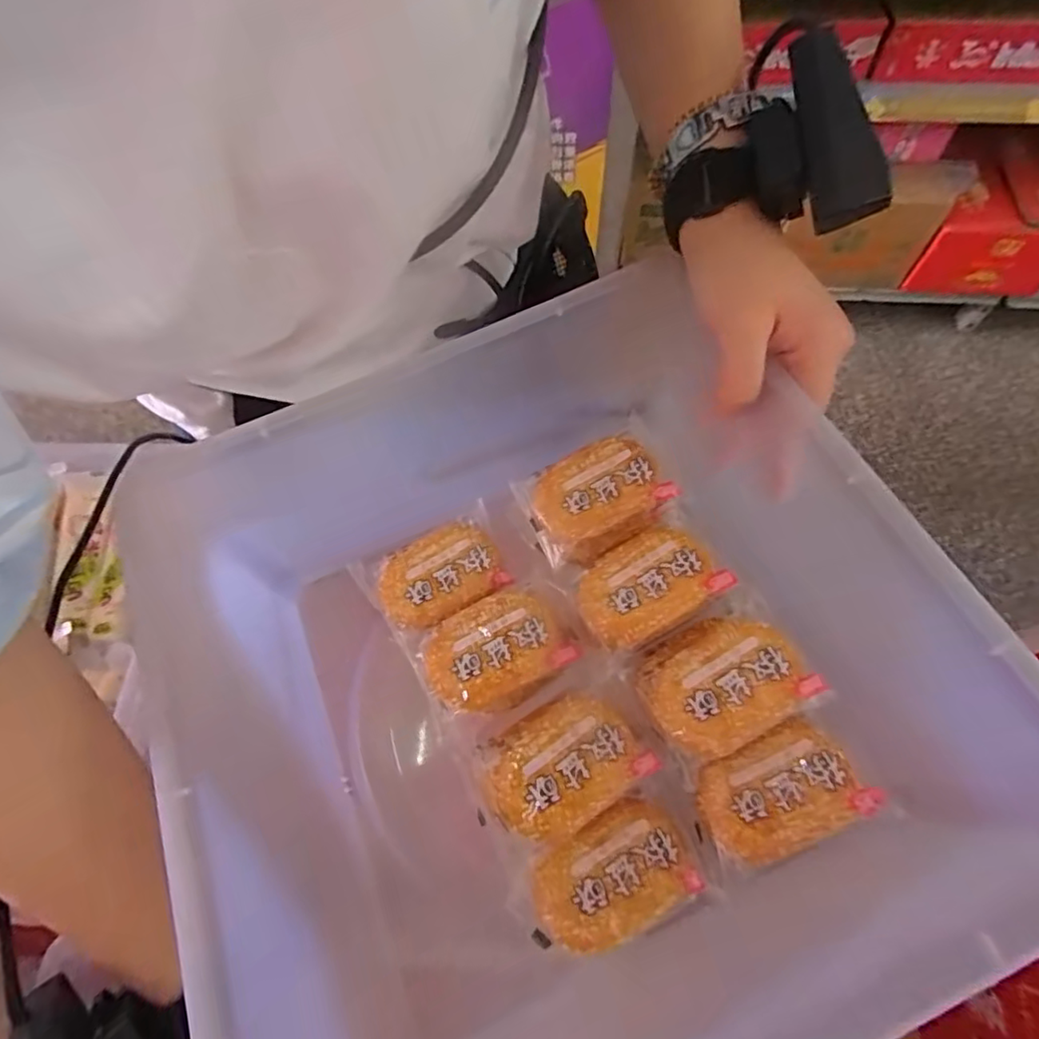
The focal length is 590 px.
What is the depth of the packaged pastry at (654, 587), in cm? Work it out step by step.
Opposite edges: (588, 628), (704, 547)
Actual span ≈ 7.9 cm
Span in pixels = √((704 - 588)² + (628 - 547)²) = 141 px
Depth = focal length × actual span / span in pixels = 590 × 7.9 / 141 = 33.1 cm
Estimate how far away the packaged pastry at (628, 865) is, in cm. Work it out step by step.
Opposite edges: (532, 936), (684, 842)
Actual span ≈ 8.7 cm
Span in pixels = √((684 - 532)² + (936 - 842)²) = 179 px
Depth = focal length × actual span / span in pixels = 590 × 8.7 / 179 = 28.7 cm
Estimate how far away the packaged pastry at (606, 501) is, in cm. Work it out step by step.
Opposite edges: (535, 536), (657, 462)
Actual span ≈ 8.6 cm
Span in pixels = √((657 - 535)² + (536 - 462)²) = 143 px
Depth = focal length × actual span / span in pixels = 590 × 8.6 / 143 = 35.5 cm
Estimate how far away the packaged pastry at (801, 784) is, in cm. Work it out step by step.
Opposite edges: (707, 834), (847, 757)
Actual span ≈ 7.9 cm
Span in pixels = √((847 - 707)² + (834 - 757)²) = 160 px
Depth = focal length × actual span / span in pixels = 590 × 7.9 / 160 = 29.1 cm
